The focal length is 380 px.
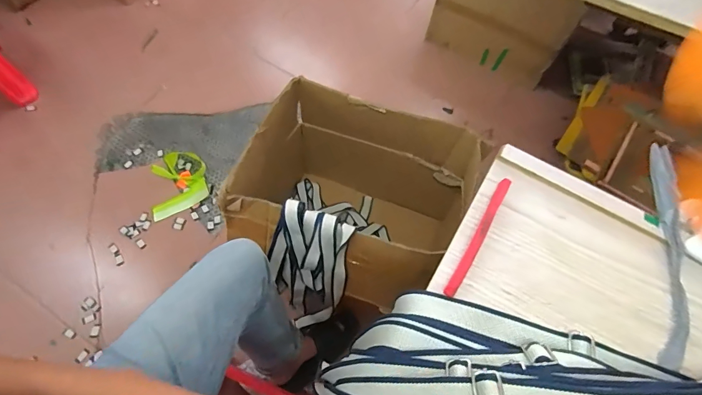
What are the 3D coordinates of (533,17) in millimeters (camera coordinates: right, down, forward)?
(686, -677, 1438)

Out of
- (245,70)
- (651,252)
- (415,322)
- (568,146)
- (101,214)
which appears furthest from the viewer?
(245,70)

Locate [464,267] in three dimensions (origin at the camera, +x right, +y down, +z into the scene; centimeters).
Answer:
(14.2, 8.7, 47.5)

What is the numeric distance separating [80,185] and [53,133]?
252mm

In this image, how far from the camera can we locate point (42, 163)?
1.692 meters

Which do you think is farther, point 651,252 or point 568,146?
point 568,146

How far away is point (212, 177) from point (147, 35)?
0.861 metres

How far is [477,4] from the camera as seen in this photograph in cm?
151.1

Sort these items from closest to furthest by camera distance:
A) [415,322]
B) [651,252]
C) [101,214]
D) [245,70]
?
[415,322] < [651,252] < [101,214] < [245,70]

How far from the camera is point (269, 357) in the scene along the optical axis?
94.2 centimetres

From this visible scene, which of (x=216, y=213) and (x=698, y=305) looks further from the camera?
(x=216, y=213)

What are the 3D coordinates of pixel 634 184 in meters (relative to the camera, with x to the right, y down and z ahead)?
(0.784, -0.037, 1.056)

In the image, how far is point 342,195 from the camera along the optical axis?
4.450 feet

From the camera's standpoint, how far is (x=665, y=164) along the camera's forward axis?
0.527 m

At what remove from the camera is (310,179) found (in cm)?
133.2

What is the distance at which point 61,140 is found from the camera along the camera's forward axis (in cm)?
165.9

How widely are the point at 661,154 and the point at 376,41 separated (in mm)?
1532

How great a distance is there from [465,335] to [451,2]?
150.6 centimetres

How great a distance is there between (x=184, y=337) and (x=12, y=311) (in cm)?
95.7

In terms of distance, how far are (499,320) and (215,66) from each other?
1.755 m

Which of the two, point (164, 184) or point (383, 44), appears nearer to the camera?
point (164, 184)

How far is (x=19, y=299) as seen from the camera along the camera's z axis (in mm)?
1172

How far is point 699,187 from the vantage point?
0.547 metres
